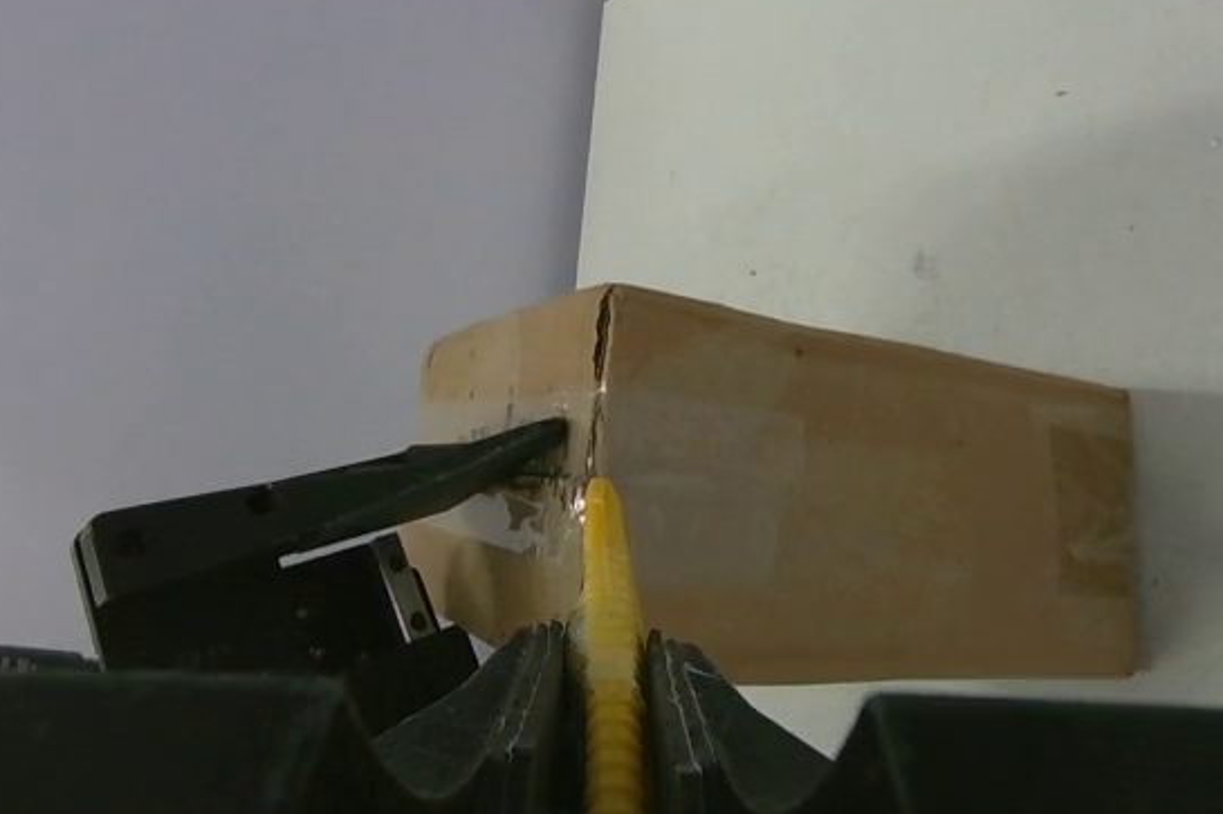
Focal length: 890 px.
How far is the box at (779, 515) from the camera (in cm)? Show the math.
Physical span ≈ 9.5 cm
Edges: (752, 683), (811, 327)
Apparent span = √((811 − 752)² + (683 − 327)²) = 361 px
Depth = focal length × physical span ÷ apparent span = 890 × 9.5 ÷ 361 = 23.4 cm
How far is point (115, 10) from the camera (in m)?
0.716
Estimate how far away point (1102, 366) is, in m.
0.318
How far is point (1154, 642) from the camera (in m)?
0.293
